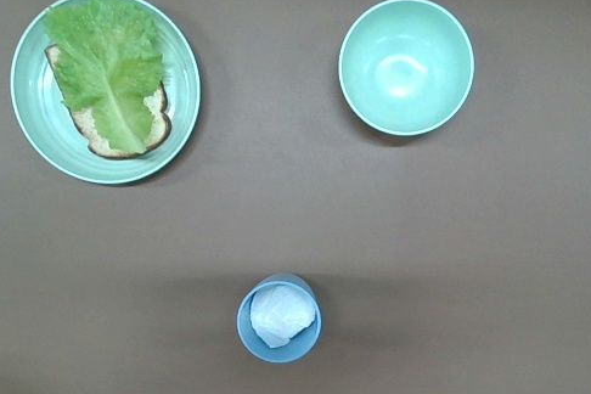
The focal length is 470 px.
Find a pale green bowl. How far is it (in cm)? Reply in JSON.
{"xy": [406, 51], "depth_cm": 50.4}
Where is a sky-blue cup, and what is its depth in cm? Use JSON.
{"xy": [288, 353], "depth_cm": 46.4}
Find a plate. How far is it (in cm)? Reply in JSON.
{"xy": [45, 119], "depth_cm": 51.2}
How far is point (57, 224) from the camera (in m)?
0.54
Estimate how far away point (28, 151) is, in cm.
52.9
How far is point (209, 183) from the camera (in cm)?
53.4
